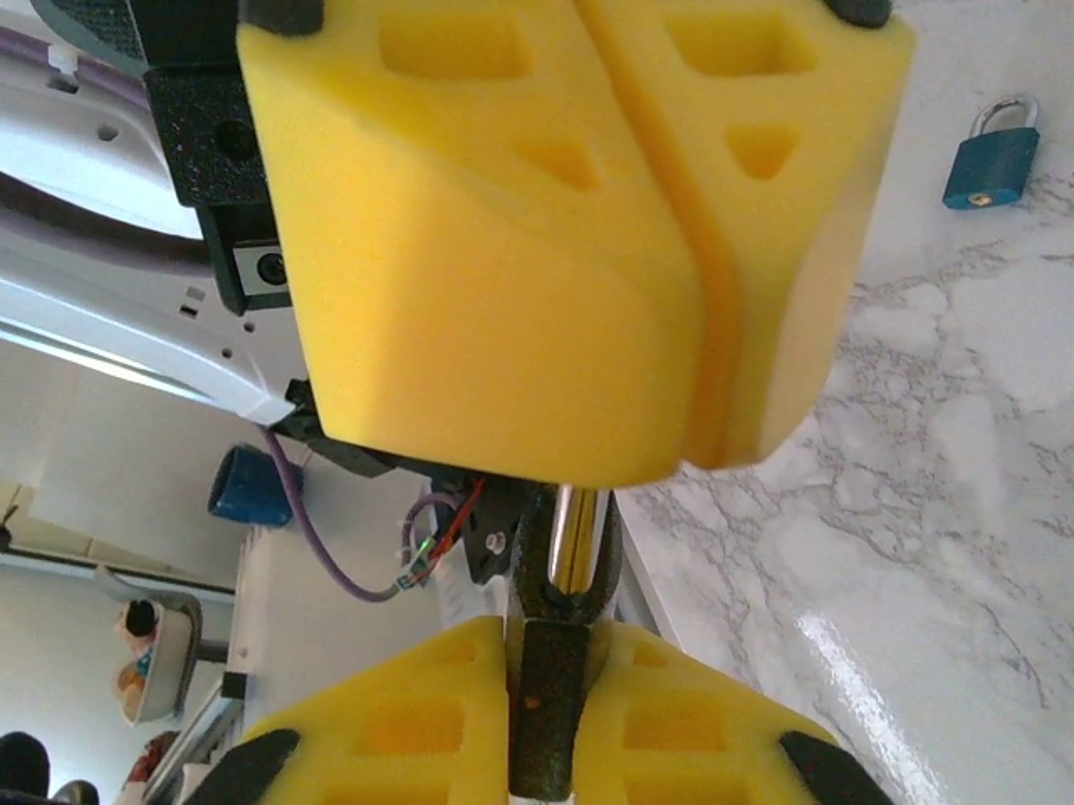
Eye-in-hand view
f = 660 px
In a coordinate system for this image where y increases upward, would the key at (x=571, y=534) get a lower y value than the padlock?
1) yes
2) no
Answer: 1
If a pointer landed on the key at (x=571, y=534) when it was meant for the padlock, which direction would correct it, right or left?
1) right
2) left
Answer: 1
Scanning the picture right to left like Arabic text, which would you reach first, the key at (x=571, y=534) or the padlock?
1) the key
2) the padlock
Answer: 2
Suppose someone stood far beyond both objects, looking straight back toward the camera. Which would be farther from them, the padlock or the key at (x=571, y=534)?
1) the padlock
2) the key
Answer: 2
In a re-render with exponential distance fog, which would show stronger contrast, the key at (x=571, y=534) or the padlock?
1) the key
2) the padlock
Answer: 1
